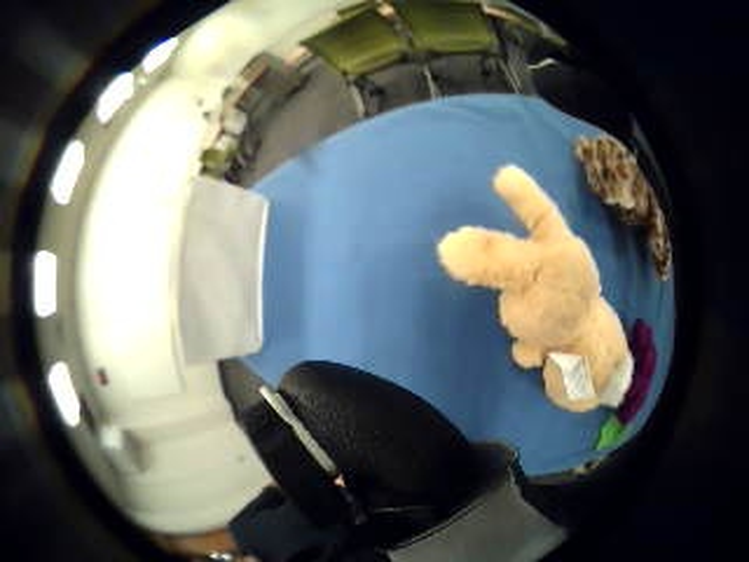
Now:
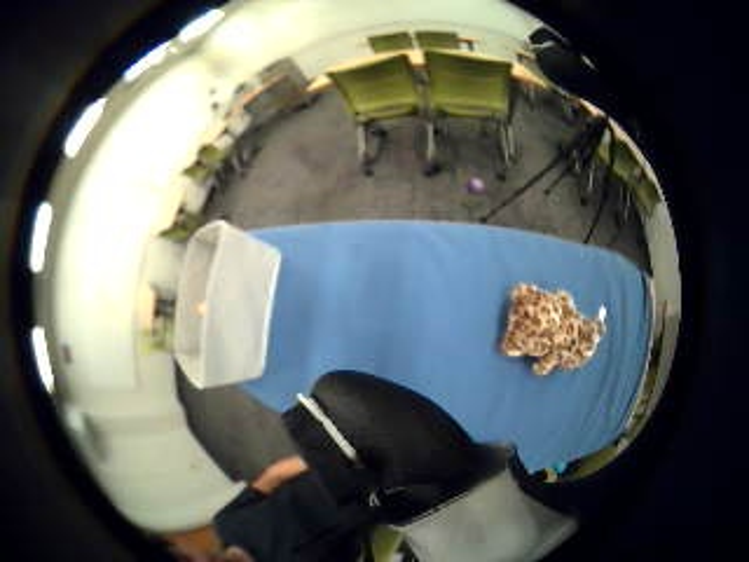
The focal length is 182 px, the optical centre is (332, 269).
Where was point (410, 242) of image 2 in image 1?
[416, 132]
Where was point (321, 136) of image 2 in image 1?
[319, 111]
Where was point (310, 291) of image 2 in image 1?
[303, 233]
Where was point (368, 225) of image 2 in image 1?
[359, 133]
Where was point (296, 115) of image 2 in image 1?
[290, 101]
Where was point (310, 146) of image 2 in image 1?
[309, 123]
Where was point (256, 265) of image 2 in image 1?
[236, 214]
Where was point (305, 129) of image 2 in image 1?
[302, 109]
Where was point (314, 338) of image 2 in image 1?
[315, 290]
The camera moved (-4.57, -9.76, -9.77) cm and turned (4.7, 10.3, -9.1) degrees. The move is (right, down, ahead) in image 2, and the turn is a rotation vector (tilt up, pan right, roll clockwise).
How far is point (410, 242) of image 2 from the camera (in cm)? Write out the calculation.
Same point in image 1: (416, 132)
Lens distortion: too large to triangulate
Depth: about 32.0 cm
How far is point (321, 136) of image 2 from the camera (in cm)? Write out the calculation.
Same point in image 1: (319, 111)
Lens distortion: too large to triangulate
Depth: about 166.6 cm
